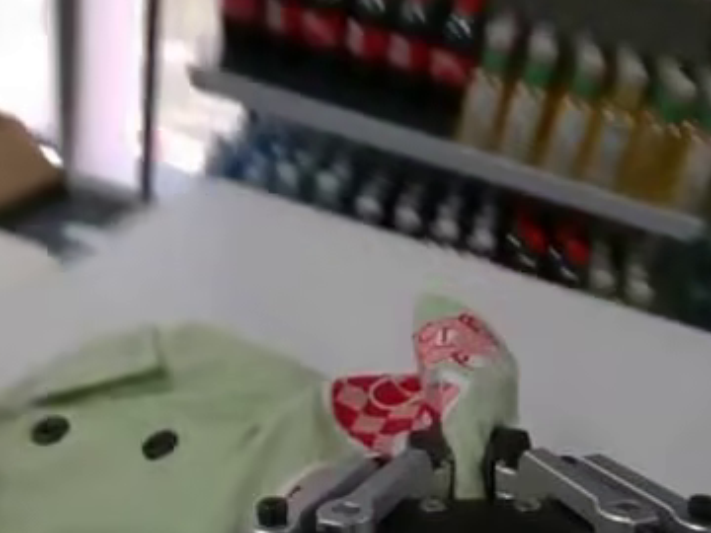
Q: what depth is the surface at 145,245 at
In cm, please.
A: around 48.8 centimetres
Q: What depth does the camera see the surface at 113,125 at in cm?
A: around 195.2 centimetres
Q: Is the surface at 670,48 farther from the camera than the surface at 68,24, or is it the other way around?
A: the surface at 68,24
Q: depth of the surface at 569,186
In cm, please.
A: around 103.1 centimetres
Q: Tell me the distance between the camera and the surface at 692,38. In cm, please.
A: around 116.6 centimetres
